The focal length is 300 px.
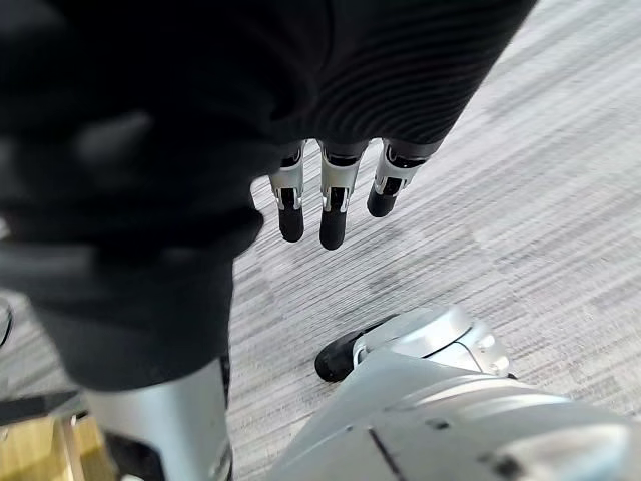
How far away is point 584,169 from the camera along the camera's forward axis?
19.03 inches

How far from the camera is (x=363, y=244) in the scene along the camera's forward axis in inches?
22.09

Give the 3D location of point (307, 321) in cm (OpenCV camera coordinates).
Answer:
(-0.7, 12.9, 56.0)

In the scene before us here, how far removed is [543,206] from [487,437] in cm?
51.9

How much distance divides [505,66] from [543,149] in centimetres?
17.8

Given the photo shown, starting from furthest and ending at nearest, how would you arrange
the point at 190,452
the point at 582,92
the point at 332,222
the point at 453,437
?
the point at 582,92
the point at 332,222
the point at 453,437
the point at 190,452

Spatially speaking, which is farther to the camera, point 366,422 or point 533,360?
point 533,360

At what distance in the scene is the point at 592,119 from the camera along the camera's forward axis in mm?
494

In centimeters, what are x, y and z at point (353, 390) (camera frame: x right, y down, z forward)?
(2.4, 7.9, 17.3)

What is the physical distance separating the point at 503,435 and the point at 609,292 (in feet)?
1.66

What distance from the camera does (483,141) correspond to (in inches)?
21.15

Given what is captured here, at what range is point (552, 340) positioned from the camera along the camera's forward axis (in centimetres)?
45.0

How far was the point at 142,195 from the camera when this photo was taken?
0.142ft

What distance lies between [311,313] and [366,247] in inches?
6.23

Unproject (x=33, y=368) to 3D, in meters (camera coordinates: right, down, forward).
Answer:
(-0.659, 0.277, 0.708)

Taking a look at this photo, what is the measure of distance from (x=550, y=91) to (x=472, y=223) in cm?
27.1

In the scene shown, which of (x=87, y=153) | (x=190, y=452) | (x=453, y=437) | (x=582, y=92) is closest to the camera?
(x=87, y=153)

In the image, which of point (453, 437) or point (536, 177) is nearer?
point (453, 437)

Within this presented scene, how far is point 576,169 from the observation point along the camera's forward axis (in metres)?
0.49

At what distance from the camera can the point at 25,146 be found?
1.41 inches

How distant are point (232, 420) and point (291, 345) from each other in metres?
0.18

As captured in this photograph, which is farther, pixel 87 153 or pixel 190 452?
pixel 190 452

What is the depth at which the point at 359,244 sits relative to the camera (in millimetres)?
563
